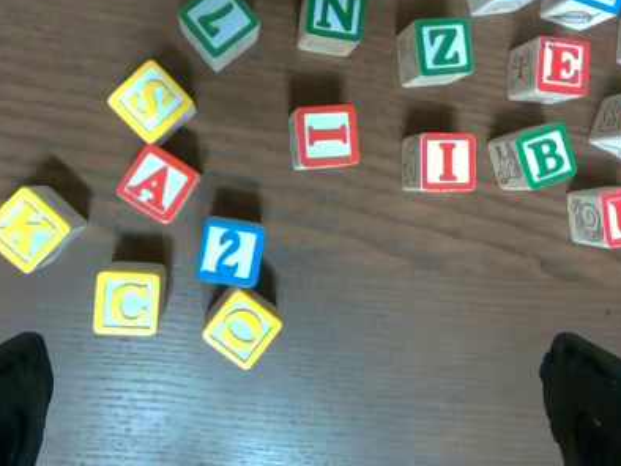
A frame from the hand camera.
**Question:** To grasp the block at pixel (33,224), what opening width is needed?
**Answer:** 3.6cm

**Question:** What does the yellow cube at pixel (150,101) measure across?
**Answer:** 3.2cm

